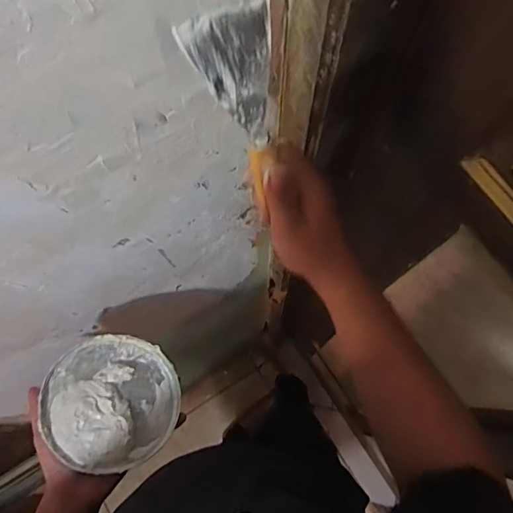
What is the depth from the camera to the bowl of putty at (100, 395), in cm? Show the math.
Edges: (38, 401), (181, 401)
Actual size across the view ≈ 17.2 cm
Size in pixels = 181 − 38 = 143 px
Focal length ≈ 440 px
Depth = focal length × actual size ÷ size in pixels = 440 × 17.2 ÷ 143 = 52.9 cm
